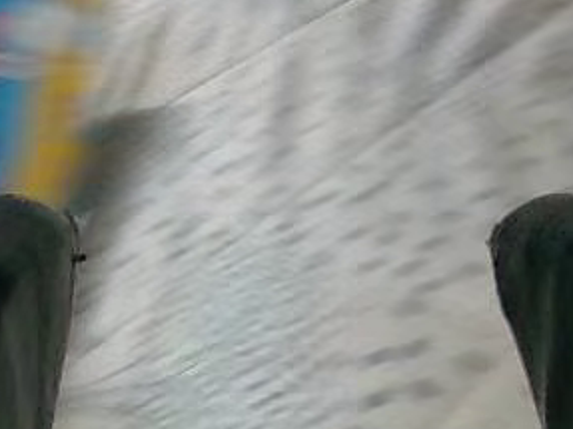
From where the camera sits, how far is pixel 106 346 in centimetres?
24.9

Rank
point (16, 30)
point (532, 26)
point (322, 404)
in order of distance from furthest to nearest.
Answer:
point (532, 26), point (16, 30), point (322, 404)

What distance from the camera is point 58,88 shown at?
0.30 metres

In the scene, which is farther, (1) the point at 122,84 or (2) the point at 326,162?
(1) the point at 122,84

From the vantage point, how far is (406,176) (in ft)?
0.97

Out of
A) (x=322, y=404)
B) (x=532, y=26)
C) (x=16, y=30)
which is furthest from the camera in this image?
(x=532, y=26)

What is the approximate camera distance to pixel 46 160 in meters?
0.28

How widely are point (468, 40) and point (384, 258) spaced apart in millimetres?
148

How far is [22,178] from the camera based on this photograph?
274 millimetres

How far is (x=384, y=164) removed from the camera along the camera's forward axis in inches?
11.99

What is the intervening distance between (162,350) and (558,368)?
17.0 cm

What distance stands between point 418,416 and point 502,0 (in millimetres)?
246

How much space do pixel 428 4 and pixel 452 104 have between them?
9.5 cm

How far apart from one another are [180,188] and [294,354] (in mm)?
96

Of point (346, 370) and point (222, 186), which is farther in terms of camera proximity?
point (222, 186)

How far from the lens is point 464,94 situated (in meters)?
0.34

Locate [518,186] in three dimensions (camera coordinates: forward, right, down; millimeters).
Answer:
(285, 78, -10)

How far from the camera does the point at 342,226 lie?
28.0cm

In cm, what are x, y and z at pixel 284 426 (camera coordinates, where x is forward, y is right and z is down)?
(22.0, -0.1, 5.6)

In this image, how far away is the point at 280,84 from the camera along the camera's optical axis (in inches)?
14.17

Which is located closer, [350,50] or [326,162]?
[326,162]

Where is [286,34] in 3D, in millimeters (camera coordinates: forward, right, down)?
(398, 0, -88)

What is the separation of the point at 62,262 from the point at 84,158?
0.810ft
